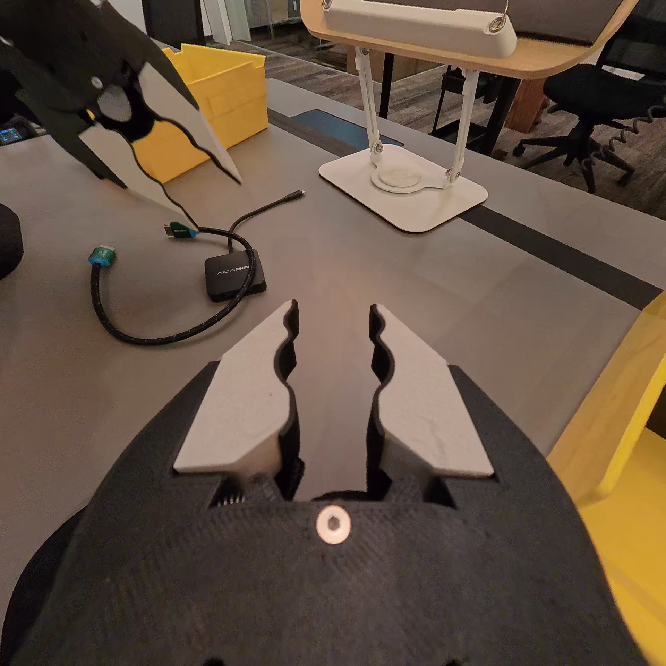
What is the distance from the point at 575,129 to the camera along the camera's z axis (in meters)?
1.52

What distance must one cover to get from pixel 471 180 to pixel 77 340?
1.788ft

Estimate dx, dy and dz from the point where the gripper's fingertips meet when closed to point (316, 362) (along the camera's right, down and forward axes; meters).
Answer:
(-0.015, 0.041, 0.101)

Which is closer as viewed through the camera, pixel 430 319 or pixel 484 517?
pixel 484 517

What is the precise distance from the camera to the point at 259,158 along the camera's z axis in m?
0.49

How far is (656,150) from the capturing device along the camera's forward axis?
1.94 metres

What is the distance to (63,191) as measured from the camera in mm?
436

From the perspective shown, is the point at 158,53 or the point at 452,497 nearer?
the point at 452,497

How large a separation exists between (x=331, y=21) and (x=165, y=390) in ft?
1.40

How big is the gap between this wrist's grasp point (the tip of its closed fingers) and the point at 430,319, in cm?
15.9

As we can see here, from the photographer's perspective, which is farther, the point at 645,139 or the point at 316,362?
the point at 645,139

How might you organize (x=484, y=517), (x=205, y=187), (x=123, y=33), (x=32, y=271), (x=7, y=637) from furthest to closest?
(x=205, y=187)
(x=32, y=271)
(x=123, y=33)
(x=7, y=637)
(x=484, y=517)

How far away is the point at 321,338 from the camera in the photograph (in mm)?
269

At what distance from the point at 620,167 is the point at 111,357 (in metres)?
2.52

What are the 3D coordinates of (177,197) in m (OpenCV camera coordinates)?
(-0.233, -0.204, 0.420)

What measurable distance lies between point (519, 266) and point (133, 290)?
1.430 feet

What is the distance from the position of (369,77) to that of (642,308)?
16.43 inches

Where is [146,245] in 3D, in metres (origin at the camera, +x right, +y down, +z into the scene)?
(-0.236, -0.111, 0.354)

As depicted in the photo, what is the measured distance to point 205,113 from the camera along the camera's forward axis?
44.0 cm

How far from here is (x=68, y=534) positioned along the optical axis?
0.17m

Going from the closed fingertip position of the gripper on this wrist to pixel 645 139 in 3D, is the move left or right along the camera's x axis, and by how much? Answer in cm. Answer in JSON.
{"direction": "right", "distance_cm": 227.8}

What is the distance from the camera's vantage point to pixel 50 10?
0.573 feet

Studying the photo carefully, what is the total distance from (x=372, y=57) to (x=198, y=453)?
3862mm

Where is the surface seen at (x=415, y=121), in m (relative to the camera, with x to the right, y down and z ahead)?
(0.682, -1.754, 2.314)

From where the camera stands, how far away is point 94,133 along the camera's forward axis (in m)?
0.21

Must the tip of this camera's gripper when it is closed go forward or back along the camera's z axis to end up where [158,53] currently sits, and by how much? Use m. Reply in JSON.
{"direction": "forward", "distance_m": 0.057}

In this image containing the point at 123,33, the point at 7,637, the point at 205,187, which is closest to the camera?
the point at 7,637
